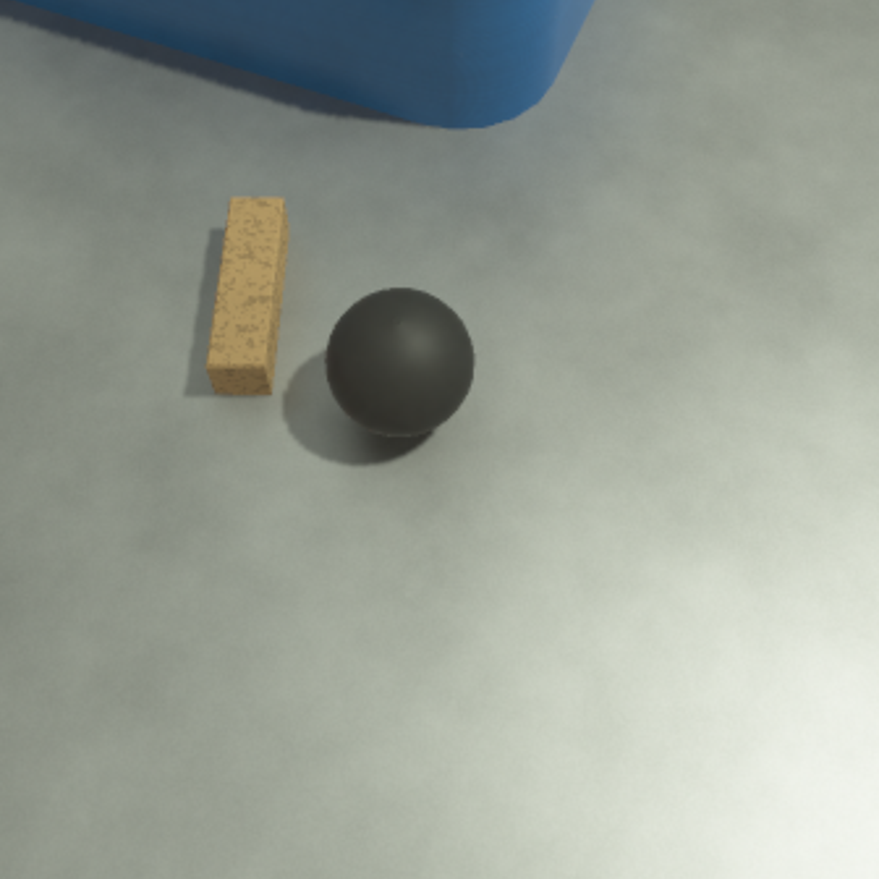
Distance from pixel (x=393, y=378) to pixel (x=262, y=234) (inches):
3.1 inches
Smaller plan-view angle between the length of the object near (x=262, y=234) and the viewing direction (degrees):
1 deg
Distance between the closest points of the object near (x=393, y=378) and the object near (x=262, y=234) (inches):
0.7 inches
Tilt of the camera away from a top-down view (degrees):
27 deg
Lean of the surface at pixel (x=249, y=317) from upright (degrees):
90 deg
